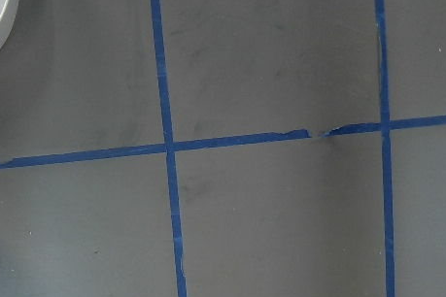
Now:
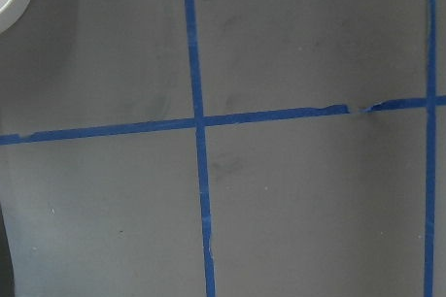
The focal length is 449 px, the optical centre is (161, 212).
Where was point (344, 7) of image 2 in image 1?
[301, 40]
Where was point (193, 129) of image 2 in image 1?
[164, 154]
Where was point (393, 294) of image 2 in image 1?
out of view
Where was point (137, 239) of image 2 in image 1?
[112, 259]
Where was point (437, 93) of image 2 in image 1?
[391, 118]
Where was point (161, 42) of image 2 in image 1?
[132, 73]
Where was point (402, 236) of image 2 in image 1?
[364, 252]
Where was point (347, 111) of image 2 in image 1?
[308, 135]
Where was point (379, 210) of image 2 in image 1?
[341, 228]
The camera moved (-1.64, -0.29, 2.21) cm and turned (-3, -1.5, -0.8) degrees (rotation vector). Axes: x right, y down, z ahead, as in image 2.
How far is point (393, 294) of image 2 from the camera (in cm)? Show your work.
In image 1: out of view, so can't triangulate
Estimated depth: about 49.3 cm
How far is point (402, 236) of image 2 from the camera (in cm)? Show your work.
In image 1: (364, 252)
Lens distortion: small
Corrected for the turn = (364, 252) rotated by (3, 1.5, 0.8) degrees = (377, 232)
Parallax in x = 377 - 402 = -25 px
Pixels from centre = 377 - 161 = 216 px
Depth = (focal length * move right - pixels from centre * move ahead) / parallax = (449 * (-1.64) - 216 * 2.21) / (-25) = (-736.36 - 477.36) / (-25) = -1213.72 / (-25) = 48.5 cm
